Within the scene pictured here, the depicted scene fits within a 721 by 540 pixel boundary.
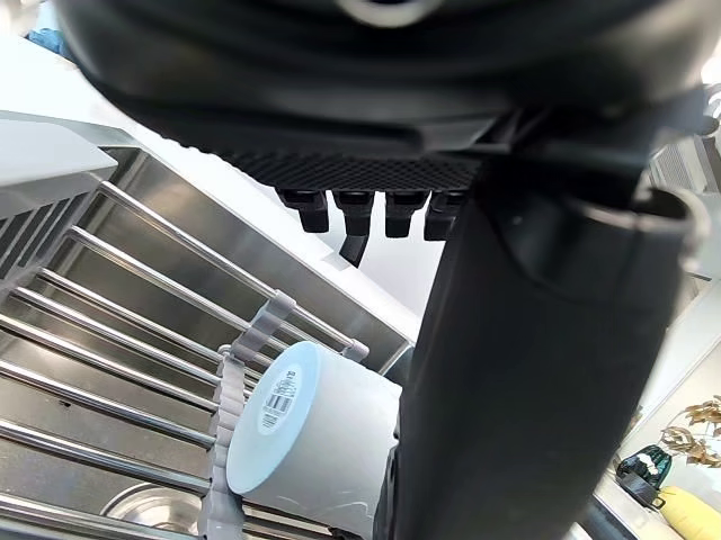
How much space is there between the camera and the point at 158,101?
0.047m

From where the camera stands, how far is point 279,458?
0.138 meters

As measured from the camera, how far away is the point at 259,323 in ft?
0.806

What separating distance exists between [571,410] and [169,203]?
1.156ft

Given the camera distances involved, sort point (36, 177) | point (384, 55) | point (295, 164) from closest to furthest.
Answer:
1. point (384, 55)
2. point (295, 164)
3. point (36, 177)

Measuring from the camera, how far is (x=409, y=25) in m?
0.038

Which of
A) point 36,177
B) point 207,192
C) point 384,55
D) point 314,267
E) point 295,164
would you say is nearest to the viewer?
point 384,55

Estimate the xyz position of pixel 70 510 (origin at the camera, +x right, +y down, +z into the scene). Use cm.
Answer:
(-9.4, 6.8, 9.9)

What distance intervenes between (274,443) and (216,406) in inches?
2.89

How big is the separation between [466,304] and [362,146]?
30 millimetres

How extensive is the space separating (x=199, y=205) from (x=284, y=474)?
10.74 inches

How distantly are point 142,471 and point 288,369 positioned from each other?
7.2cm

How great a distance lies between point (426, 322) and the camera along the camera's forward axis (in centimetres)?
6.7

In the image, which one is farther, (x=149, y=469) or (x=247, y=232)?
(x=247, y=232)

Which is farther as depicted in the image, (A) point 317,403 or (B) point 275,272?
(B) point 275,272

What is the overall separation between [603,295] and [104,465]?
0.572 feet

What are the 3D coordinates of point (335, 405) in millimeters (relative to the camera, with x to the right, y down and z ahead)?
(-19, 54, 155)

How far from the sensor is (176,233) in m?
0.212

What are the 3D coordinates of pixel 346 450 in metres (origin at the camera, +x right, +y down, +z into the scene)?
(-0.014, 0.072, 0.149)

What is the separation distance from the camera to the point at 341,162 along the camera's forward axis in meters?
0.070

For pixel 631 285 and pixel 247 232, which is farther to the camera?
pixel 247 232

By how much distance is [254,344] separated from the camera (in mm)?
248

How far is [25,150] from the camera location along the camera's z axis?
128mm
